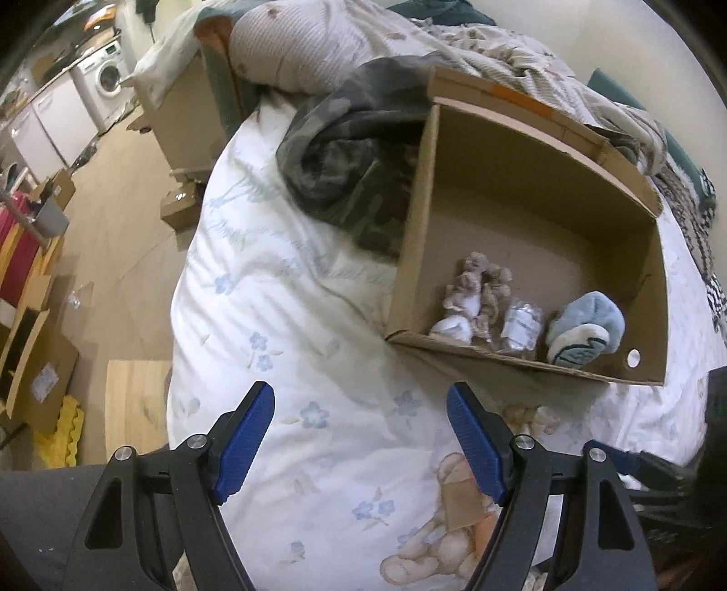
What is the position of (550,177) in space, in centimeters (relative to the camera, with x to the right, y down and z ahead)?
(18.3, -12.7, 20.2)

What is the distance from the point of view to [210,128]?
22.48 inches

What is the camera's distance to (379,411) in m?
0.210

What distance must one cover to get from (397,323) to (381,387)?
0.070m

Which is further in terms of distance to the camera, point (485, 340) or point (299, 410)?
point (485, 340)

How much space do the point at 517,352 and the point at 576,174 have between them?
0.182 m

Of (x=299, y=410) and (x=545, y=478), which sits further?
(x=299, y=410)

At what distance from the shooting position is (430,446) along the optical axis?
0.661 ft

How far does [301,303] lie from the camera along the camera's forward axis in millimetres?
237

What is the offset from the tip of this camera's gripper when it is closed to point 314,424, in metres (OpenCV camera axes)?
(-0.036, 0.055, 0.072)

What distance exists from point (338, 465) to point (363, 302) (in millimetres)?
138

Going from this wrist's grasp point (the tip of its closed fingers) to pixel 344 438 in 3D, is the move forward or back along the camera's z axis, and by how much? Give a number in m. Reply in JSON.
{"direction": "forward", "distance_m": 0.070}

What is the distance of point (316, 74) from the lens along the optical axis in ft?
1.004

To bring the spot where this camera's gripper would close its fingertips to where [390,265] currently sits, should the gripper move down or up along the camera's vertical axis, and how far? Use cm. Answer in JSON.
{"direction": "up", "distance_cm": 7.6}

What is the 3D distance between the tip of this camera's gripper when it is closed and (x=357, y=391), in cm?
8.9

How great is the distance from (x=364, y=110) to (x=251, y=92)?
265mm

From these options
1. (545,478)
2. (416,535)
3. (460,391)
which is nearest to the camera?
(545,478)

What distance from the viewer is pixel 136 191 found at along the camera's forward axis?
92.5cm

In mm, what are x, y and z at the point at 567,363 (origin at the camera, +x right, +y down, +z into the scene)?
(185, 48, 197)

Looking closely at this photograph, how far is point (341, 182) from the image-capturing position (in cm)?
24.9

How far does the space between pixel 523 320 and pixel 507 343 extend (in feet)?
0.096

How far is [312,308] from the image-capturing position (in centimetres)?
23.6

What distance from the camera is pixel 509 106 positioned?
270mm

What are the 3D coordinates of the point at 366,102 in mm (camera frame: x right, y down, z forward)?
(8, -251, 274)

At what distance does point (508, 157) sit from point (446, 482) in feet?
0.937

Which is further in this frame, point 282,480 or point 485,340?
point 485,340

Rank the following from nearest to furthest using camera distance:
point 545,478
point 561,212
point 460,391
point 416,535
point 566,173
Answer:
point 545,478 → point 460,391 → point 416,535 → point 566,173 → point 561,212
